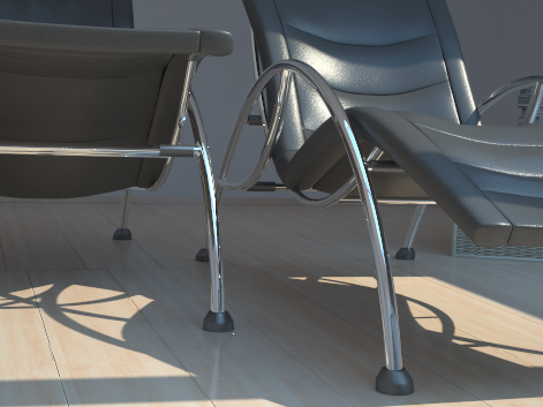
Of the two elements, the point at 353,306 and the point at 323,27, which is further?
the point at 323,27

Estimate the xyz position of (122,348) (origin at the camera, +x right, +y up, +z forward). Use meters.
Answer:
(-0.32, -0.32, 2.26)

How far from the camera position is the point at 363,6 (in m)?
3.36

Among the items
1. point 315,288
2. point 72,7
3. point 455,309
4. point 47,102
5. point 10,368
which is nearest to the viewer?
point 10,368

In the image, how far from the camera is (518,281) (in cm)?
336

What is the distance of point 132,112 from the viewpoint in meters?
2.77

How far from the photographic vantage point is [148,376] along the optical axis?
2038 mm

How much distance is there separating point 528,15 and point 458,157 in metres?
3.98

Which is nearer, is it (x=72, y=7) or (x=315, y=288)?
(x=315, y=288)

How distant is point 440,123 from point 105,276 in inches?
54.4

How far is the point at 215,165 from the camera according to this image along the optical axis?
579 cm

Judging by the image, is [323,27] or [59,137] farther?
[323,27]

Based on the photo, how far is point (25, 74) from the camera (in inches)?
99.2

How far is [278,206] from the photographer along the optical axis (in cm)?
579

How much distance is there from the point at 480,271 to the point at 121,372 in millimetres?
1832

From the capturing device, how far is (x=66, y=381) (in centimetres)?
199

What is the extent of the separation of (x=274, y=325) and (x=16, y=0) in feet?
5.93

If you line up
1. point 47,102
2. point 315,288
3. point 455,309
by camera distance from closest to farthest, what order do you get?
point 47,102
point 455,309
point 315,288

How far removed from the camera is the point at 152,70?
2.63m

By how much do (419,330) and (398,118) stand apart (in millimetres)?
616

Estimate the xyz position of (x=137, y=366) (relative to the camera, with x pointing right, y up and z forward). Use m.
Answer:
(-0.27, -0.33, 2.12)

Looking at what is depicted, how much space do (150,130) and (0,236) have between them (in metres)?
1.45

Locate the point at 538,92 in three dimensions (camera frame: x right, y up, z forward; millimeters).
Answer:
(770, 319, 2901)
